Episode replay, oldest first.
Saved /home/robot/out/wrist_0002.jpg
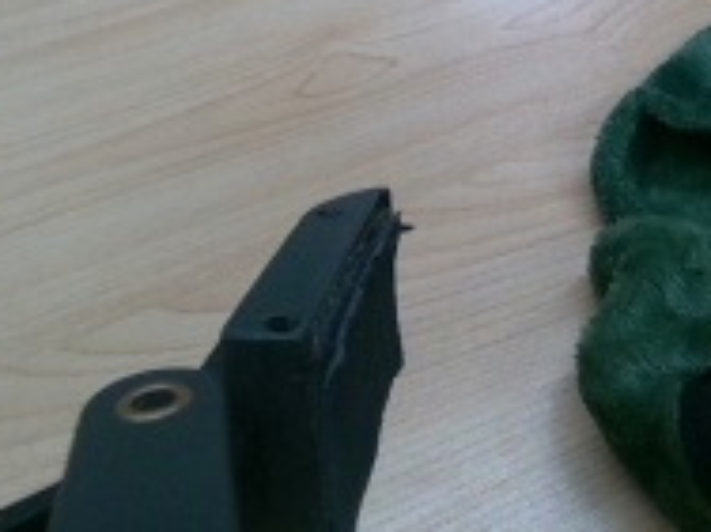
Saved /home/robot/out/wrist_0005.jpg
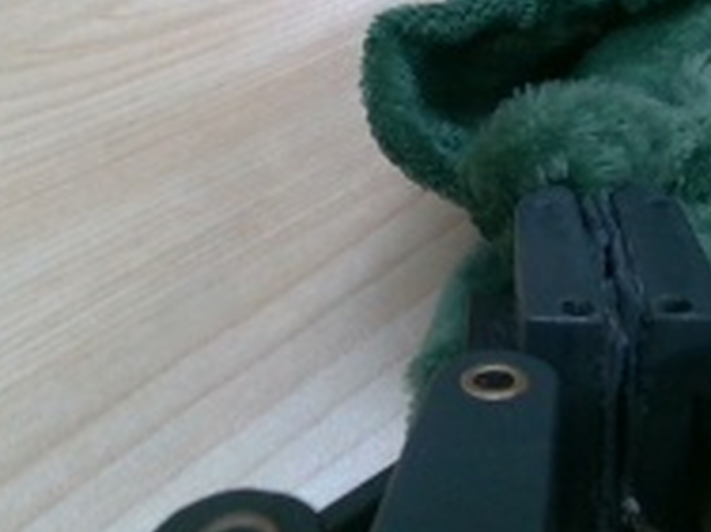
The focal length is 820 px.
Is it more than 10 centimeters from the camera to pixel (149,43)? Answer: yes
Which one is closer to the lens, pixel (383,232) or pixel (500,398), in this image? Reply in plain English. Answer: Pixel (500,398) is closest.
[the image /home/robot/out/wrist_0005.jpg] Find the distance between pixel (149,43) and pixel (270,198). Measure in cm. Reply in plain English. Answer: It's about 6.2 centimeters.
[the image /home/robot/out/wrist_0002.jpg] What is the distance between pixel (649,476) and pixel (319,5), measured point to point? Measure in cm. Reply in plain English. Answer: It comes to 17.4 centimeters.
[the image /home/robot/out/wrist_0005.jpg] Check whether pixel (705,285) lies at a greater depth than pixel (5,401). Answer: no
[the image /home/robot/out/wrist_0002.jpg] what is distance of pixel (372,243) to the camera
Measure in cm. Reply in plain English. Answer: Close to 9.3 centimeters.
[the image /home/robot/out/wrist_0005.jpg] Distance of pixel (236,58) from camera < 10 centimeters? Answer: no
